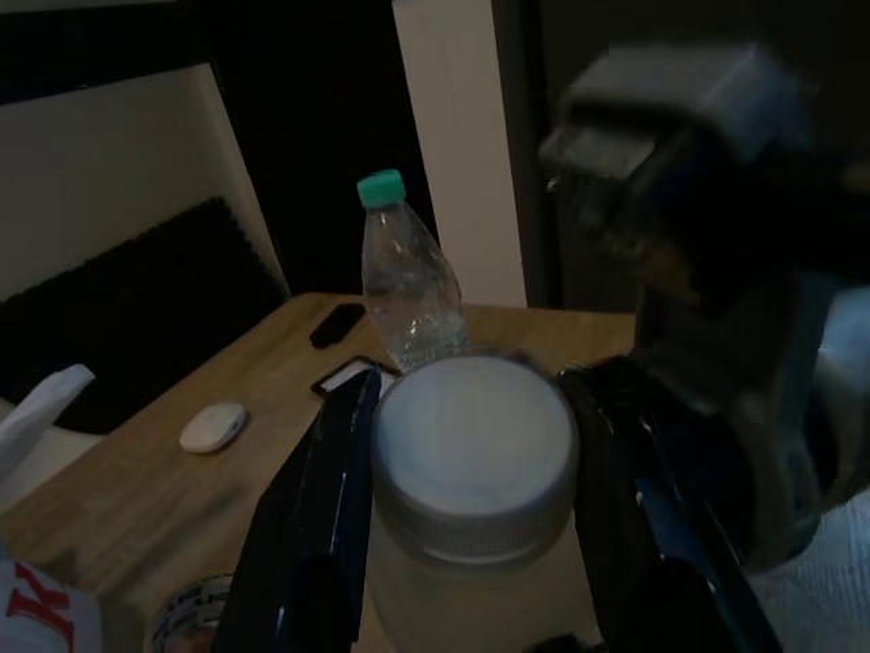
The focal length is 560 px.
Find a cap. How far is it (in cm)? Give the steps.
Position in the image: (382, 189)
Edge pixels: (359, 196), (403, 182)
Size in pixels = sqrt((403 - 359)^2 + (196 - 182)^2) = 46 px
Real size ≈ 3.1 cm
Depth = focal length * real size / size in pixels = 560 * 3.1 / 46 = 37.7 cm
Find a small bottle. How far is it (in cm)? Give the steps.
Position in the image: (412, 293)
Edge pixels: (363, 289), (439, 251)
Size in pixels = sqrt((439 - 363)^2 + (289 - 251)^2) = 85 px
Real size ≈ 6.0 cm
Depth = focal length * real size / size in pixels = 560 * 6.0 / 85 = 39.5 cm
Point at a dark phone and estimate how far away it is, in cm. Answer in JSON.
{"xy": [331, 332], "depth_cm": 64.1}
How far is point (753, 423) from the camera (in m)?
0.118
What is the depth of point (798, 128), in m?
0.096
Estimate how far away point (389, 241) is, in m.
0.372
